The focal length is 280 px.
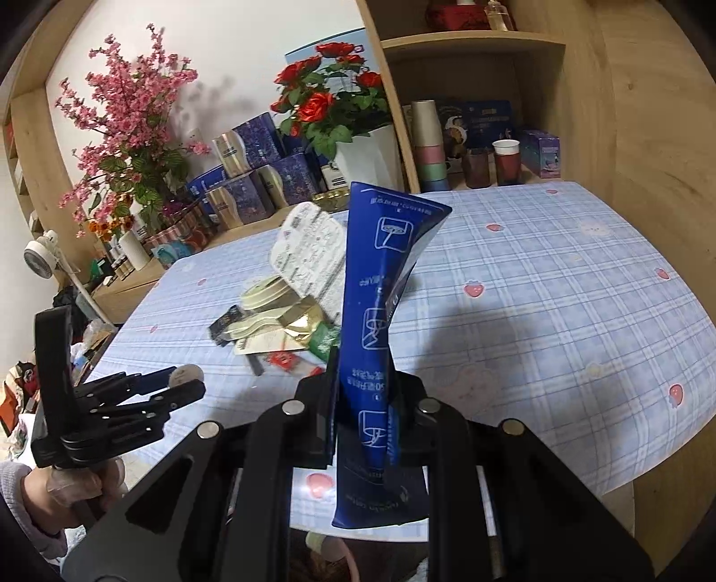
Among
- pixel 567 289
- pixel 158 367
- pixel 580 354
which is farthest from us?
pixel 158 367

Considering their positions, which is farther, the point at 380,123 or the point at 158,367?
the point at 380,123

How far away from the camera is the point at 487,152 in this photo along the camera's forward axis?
55.1cm

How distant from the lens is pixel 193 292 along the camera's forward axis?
1.758ft

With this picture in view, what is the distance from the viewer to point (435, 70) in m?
0.616

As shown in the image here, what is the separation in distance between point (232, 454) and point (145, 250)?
1460mm

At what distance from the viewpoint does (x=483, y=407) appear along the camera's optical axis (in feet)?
0.669

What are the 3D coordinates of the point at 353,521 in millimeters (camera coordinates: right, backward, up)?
(-2, -75, -87)

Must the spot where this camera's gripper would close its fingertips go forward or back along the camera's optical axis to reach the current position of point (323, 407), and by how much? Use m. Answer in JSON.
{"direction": "back", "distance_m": 0.052}

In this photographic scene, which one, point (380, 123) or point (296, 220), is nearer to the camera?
point (296, 220)

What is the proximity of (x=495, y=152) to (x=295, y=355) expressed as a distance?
598 millimetres

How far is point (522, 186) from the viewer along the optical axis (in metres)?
0.503

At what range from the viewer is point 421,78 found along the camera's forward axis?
642mm

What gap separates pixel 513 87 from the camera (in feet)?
1.926

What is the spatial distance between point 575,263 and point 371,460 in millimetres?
370

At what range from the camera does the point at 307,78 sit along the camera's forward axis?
41.3cm

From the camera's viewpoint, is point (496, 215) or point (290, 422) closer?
point (290, 422)

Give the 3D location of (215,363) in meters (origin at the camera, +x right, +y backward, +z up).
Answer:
(-0.201, -0.339, -0.108)

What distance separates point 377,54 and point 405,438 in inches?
22.97

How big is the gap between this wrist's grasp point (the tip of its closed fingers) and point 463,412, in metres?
0.138

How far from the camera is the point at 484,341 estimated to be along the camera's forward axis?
25.6cm

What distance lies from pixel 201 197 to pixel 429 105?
84.1cm

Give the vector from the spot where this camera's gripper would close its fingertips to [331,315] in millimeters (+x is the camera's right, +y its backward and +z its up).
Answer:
(-34, -195, 3)

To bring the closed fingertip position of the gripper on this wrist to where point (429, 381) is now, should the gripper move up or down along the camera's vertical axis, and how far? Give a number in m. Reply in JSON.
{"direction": "down", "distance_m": 0.052}

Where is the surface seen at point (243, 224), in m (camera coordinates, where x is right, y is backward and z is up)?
(-0.400, -0.883, 0.216)

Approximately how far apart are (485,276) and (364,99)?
41.6 centimetres

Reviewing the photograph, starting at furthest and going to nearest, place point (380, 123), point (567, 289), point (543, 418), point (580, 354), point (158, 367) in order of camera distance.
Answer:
point (380, 123)
point (158, 367)
point (567, 289)
point (580, 354)
point (543, 418)
